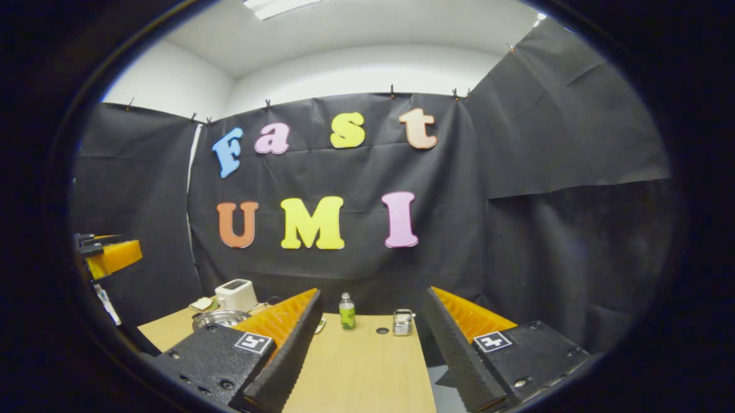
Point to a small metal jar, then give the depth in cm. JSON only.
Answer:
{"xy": [402, 323], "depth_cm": 65.9}

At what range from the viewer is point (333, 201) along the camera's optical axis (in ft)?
3.495

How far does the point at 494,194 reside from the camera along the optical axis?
2.819 feet

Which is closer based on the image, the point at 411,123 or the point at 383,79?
the point at 411,123

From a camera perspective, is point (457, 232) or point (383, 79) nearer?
point (457, 232)

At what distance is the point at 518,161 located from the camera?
2.185 feet

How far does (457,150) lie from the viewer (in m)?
1.015

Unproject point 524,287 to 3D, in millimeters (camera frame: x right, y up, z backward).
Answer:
(648, -368, -576)

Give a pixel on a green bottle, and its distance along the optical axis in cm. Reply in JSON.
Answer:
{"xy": [347, 311], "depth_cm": 69.1}

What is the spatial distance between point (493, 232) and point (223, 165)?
1.655m

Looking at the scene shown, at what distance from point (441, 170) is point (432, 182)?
0.299 feet

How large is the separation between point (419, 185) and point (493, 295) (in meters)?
0.759

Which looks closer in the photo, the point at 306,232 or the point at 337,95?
the point at 306,232

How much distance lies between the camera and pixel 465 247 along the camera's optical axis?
93.2 centimetres

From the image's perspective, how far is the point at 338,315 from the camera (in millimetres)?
842

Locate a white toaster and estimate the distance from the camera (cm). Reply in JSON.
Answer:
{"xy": [235, 294], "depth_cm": 69.6}

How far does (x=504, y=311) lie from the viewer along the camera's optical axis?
65.1 centimetres

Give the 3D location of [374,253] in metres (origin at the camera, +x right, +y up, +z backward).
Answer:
(0.035, -0.270, -0.993)

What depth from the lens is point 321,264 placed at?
3.308ft

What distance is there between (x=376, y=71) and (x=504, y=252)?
1598 mm
